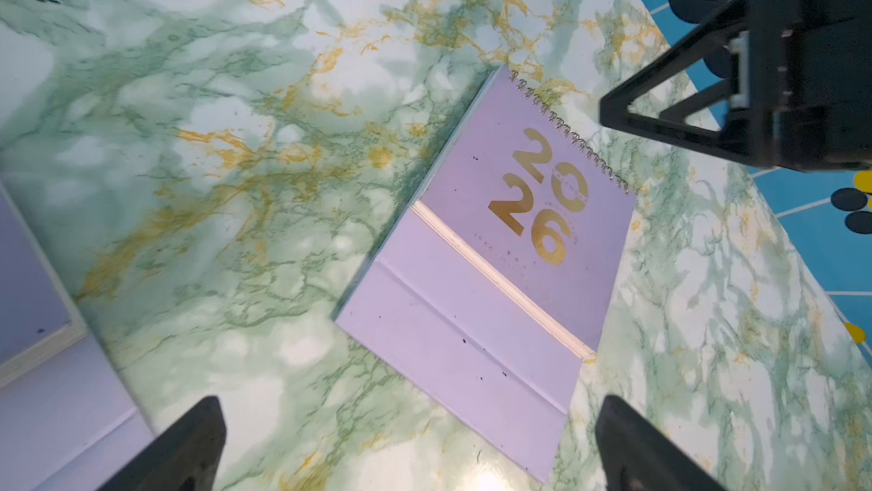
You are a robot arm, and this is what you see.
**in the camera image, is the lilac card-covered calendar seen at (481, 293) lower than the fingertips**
No

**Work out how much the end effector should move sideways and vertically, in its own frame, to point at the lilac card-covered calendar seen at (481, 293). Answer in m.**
0.050 m right / 0.069 m down

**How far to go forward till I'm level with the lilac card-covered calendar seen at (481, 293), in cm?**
Roughly 12.8 cm

